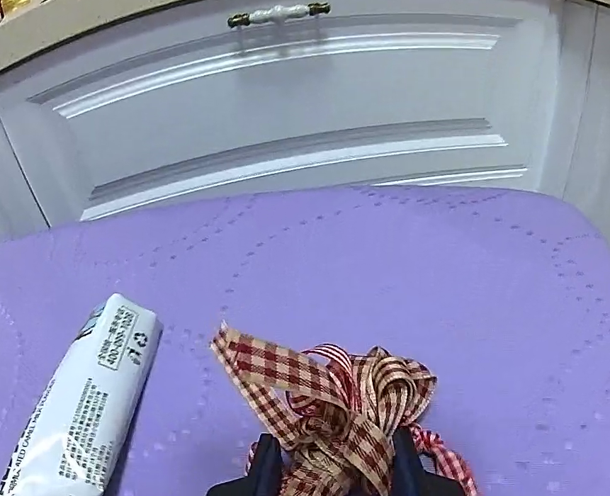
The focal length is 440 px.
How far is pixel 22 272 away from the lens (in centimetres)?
24.1

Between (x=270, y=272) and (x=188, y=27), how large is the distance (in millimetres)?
419

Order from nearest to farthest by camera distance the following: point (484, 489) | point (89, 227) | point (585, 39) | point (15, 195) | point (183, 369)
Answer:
1. point (484, 489)
2. point (183, 369)
3. point (89, 227)
4. point (585, 39)
5. point (15, 195)

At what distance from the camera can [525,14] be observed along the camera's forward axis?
506mm

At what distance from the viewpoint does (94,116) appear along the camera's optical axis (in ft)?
1.69

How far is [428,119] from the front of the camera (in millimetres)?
603

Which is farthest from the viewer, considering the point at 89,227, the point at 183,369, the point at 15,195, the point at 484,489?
the point at 15,195

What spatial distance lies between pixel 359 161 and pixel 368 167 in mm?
17

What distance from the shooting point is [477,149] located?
0.65 meters

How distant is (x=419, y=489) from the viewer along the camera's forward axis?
81mm

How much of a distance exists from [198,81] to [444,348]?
1.592 ft

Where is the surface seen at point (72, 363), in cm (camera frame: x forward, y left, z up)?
(13.8, 8.5, -3.8)

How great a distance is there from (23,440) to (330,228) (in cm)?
16.6

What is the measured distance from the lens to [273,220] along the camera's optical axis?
0.759 feet

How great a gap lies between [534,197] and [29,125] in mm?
592

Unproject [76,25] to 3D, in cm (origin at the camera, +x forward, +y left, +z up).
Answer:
(42.5, 27.2, 28.4)

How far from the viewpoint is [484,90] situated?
58.3 cm

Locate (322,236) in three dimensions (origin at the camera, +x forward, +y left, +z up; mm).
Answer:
(213, -9, 6)

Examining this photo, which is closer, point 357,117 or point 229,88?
point 229,88

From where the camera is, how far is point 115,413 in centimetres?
13.0

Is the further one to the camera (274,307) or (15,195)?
(15,195)

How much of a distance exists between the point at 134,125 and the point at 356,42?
30.3 cm

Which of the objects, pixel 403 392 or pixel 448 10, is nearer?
pixel 403 392
